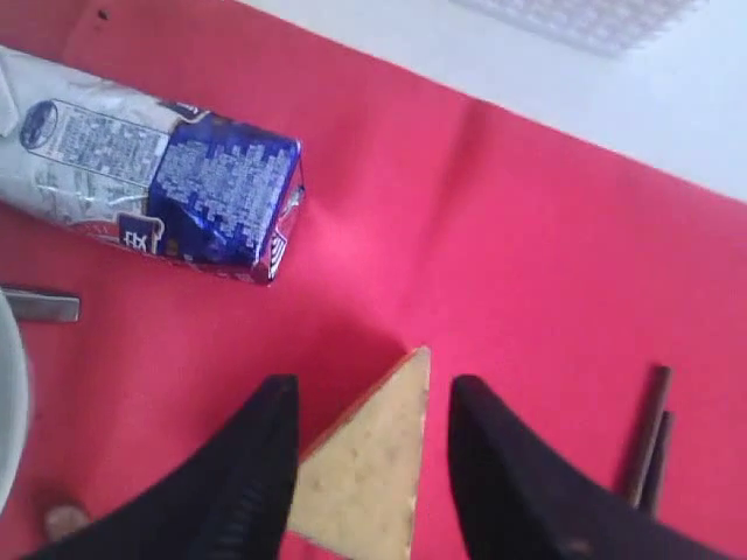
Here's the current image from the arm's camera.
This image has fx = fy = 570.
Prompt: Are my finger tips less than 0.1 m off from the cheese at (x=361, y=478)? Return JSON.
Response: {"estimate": true}

